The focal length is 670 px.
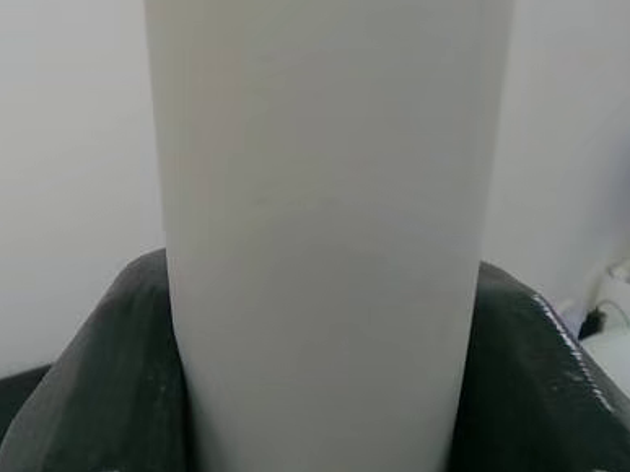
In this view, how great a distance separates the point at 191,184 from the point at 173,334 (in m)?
0.017

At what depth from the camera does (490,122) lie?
2.49 inches

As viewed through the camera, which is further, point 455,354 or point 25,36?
point 25,36

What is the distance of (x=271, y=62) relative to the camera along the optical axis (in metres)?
0.055

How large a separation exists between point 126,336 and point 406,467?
0.031m

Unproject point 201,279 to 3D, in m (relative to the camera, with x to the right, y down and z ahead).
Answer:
(-0.011, 0.004, 0.063)

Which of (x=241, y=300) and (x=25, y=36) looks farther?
(x=25, y=36)

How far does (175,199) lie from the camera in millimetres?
64

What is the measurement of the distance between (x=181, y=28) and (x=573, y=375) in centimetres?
4.8

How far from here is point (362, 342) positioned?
0.061 m

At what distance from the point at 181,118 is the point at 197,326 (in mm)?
20

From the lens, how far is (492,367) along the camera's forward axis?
0.067m

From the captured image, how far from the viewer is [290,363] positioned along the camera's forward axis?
61 mm

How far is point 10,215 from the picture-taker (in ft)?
1.713

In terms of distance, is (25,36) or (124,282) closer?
(124,282)

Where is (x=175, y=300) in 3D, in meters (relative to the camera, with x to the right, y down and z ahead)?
(-0.014, 0.007, 0.068)

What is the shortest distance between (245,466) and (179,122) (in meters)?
0.035

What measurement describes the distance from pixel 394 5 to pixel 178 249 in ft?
0.099

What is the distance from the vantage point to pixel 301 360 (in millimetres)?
61

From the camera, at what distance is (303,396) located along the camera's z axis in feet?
0.205

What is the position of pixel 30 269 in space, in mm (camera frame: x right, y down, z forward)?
(-243, 28, 548)
